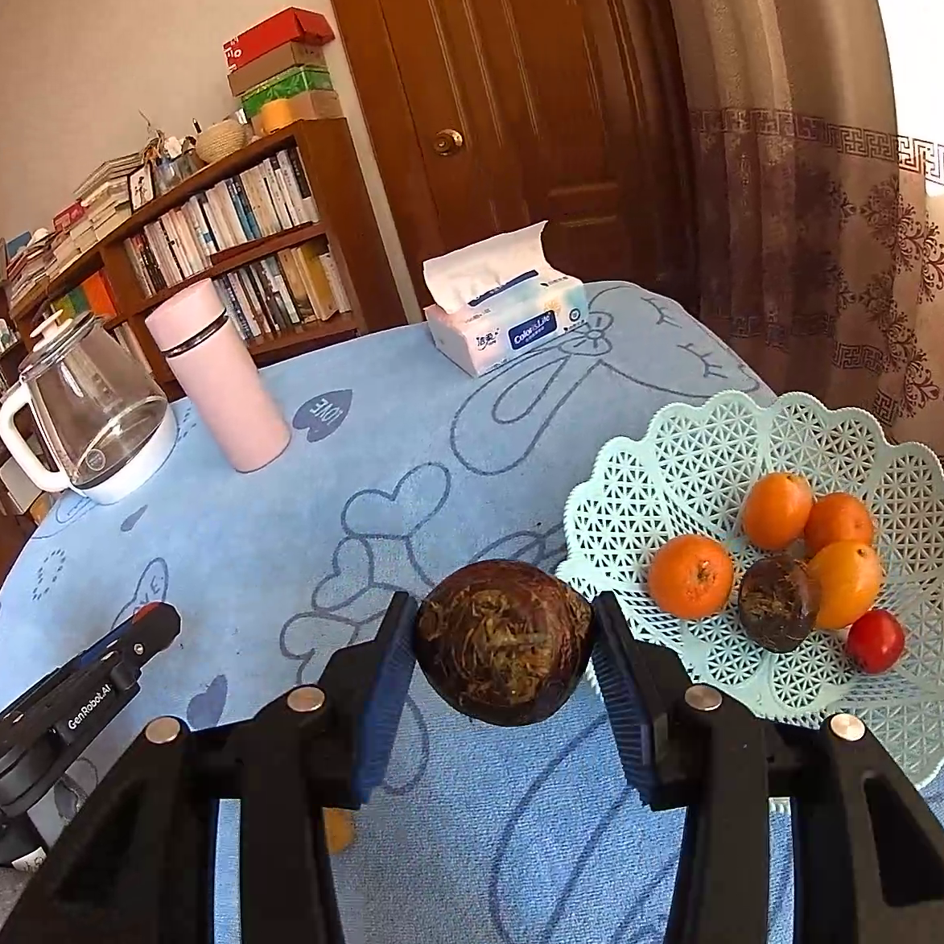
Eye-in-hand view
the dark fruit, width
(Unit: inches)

1.6 in

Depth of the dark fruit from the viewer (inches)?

4.0 in

